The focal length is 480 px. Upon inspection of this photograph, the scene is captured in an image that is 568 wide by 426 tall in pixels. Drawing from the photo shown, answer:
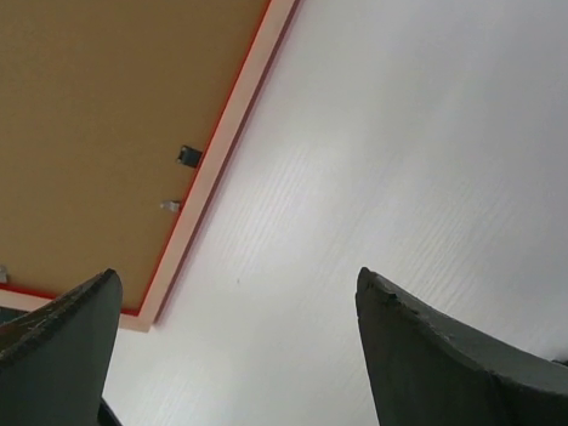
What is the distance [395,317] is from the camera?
4.56 inches

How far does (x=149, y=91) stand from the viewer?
1.118ft

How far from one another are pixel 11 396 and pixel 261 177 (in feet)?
0.971

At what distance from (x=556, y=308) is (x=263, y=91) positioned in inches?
9.39

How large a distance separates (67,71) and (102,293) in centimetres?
24.1

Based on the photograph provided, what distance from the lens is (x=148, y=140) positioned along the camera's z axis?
35.5cm

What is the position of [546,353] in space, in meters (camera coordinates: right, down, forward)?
(0.141, 0.076, 0.262)

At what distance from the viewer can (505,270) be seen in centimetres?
27.4

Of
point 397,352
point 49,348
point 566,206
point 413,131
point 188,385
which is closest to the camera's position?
point 49,348

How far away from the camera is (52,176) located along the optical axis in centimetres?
33.4

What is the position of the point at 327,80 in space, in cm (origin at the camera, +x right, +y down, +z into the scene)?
(3.0, -9.2, 33.6)

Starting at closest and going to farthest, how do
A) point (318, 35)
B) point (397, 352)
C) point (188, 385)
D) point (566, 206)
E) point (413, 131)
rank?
point (397, 352)
point (566, 206)
point (413, 131)
point (318, 35)
point (188, 385)

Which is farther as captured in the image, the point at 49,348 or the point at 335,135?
the point at 335,135

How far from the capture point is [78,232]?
0.360 meters

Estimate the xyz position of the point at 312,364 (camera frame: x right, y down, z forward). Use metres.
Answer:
(0.020, 0.108, 0.340)

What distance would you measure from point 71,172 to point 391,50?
239 mm

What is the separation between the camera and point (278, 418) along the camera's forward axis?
35.5 centimetres

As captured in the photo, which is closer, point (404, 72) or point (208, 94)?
point (404, 72)

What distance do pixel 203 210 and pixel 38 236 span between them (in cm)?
13.0

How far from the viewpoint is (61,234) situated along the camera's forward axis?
1.164 feet

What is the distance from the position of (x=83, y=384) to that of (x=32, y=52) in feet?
0.865

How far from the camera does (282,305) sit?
35.4 centimetres

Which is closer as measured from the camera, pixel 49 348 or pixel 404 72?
pixel 49 348
